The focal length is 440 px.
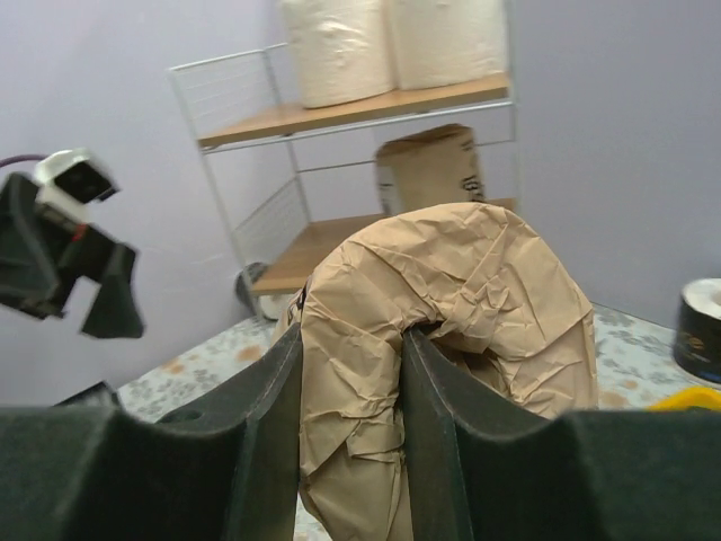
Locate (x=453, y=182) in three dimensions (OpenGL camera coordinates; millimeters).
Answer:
(89, 90, -427)

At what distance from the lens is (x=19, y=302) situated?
36.5cm

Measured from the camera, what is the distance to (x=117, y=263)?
44.2 centimetres

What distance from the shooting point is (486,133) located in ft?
2.62

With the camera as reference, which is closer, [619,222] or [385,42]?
[385,42]

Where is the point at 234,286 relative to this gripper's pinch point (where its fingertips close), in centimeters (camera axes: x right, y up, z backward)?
(-26.4, -0.5, -78.3)

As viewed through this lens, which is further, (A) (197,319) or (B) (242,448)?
(A) (197,319)

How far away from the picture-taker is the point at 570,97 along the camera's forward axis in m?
0.65

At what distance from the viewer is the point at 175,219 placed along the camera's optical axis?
83.1 centimetres

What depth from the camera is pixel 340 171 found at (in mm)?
1021

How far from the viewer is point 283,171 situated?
3.072 ft

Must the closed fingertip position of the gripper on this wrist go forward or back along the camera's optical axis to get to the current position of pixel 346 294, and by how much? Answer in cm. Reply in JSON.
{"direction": "back", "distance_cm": 2.4}

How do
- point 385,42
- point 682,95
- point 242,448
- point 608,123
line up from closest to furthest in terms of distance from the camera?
point 242,448 → point 385,42 → point 682,95 → point 608,123

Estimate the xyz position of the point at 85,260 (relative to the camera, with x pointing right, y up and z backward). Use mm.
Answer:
(-266, 14, -423)

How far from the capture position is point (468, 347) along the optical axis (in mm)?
135

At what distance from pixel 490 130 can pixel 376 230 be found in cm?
74.0

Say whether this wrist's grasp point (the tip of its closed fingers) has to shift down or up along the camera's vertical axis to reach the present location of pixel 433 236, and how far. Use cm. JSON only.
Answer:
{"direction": "up", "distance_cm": 3.1}

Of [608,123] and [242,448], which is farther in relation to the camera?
[608,123]

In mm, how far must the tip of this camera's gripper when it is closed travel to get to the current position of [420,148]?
311

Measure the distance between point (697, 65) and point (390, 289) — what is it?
599 mm

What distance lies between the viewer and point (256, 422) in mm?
71

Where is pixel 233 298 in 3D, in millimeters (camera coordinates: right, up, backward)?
(-272, -48, -947)

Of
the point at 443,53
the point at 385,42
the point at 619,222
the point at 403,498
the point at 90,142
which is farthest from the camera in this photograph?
the point at 90,142

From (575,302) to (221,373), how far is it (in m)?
0.75

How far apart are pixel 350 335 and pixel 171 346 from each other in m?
0.87

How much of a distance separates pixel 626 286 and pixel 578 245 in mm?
100

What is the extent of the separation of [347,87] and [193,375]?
600 mm
